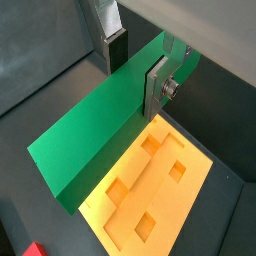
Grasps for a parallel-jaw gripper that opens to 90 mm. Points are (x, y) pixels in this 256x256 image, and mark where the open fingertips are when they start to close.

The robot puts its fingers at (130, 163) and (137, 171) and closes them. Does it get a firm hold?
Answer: No

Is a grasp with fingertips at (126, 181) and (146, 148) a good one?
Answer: No

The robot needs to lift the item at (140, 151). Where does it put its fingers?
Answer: [[123, 155], [144, 179]]

